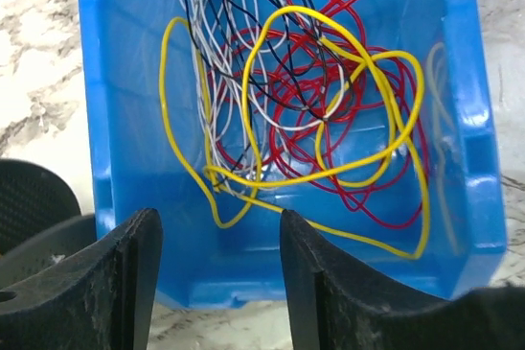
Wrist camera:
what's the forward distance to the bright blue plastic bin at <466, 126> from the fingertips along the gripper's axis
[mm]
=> Estimated 14 mm.
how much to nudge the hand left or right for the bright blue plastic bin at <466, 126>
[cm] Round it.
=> I'd say 8 cm right.
